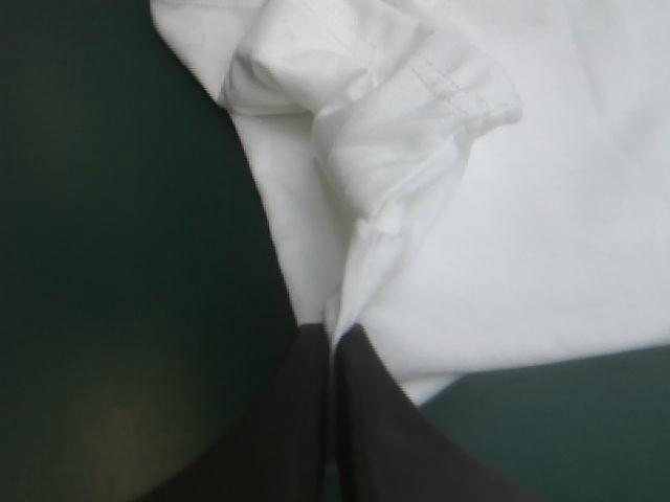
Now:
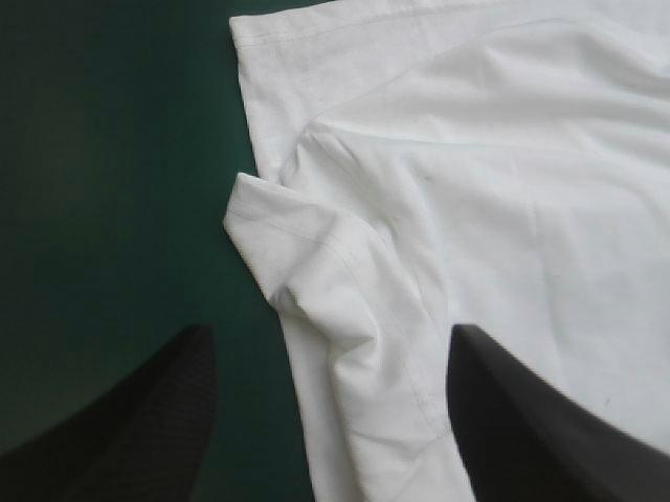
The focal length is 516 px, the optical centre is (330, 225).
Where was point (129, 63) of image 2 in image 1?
[86, 130]
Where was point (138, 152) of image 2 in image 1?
[108, 264]
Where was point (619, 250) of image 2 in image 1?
out of view
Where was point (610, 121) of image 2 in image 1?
out of view
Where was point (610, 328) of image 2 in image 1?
out of view
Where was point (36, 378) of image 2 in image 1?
out of view
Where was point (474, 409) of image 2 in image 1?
on the gripper
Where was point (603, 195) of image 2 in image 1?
out of view
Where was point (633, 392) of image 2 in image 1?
out of view
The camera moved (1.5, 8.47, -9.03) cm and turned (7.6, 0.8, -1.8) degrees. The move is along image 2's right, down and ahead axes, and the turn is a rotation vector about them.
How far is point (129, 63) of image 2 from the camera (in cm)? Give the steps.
Same point in image 1: (86, 130)
Lens distortion: small
Corrected for the turn = (86, 130) rotated by (-7.6, -0.8, 1.8) degrees = (83, 191)
Parallax in y = 191 - 63 = 128 px
Pixels from centre = 191 - 225 = -34 px
Depth = (focal length * move down - pixels from centre * move ahead) / parallax = (516 * 8.47 - (-34) * (-9.03)) / 128 = (4370.52 - 307.02) / 128 = 4063.5 / 128 = 31.7 cm
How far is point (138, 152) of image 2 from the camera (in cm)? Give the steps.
Same point in image 1: (108, 264)
Lens distortion: small
Corrected for the turn = (108, 264) rotated by (-7.6, -0.8, 1.8) degrees = (93, 327)
Parallax in y = 327 - 152 = 175 px
Pixels from centre = 327 - 225 = 102 px
Depth = (focal length * move down - pixels from centre * move ahead) / parallax = (516 * 8.47 - 102 * (-9.03)) / 175 = (4370.52 - (-921.06)) / 175 = 5291.58 / 175 = 30.2 cm
